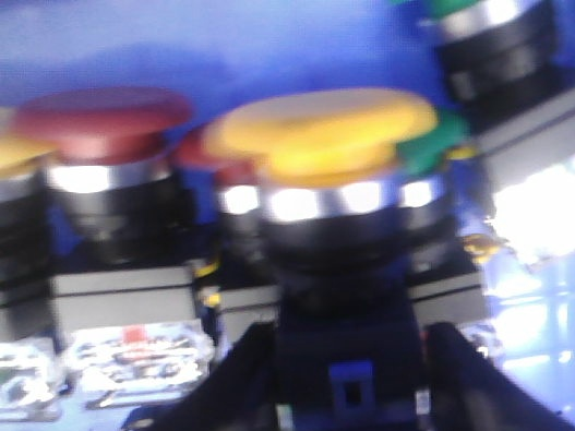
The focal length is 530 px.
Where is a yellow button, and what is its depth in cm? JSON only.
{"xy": [321, 139], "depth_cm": 8.8}
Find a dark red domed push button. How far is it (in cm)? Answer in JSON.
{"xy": [103, 126], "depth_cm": 11.2}
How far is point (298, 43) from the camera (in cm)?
14.1
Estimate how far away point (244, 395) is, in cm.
8.7
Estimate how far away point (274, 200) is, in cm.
9.4
